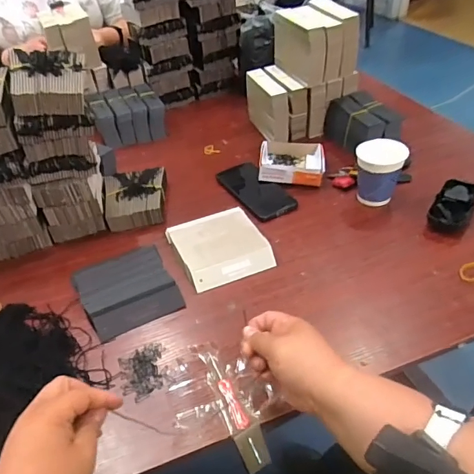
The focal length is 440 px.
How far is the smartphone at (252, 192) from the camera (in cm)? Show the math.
Edges: (228, 168), (284, 215)
Real size parallel to the image plane ≈ 13.1 cm
Size in the image = √((284 − 228)² + (215 − 168)²) = 73 px
Distance = focal length × real size / size in the image = 440 × 13.1 / 73 = 79.0 cm
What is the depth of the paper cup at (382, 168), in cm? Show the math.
Edges: (381, 138), (381, 206)
Real size parallel to the image plane ≈ 11.3 cm
Size in the image = 206 − 138 = 68 px
Distance = focal length × real size / size in the image = 440 × 11.3 / 68 = 73.1 cm
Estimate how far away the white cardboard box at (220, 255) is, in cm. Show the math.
Edges: (182, 262), (263, 235)
Real size parallel to the image plane ≈ 13.2 cm
Size in the image = √((263 − 182)² + (262 − 235)²) = 85 px
Distance = focal length × real size / size in the image = 440 × 13.2 / 85 = 68.3 cm
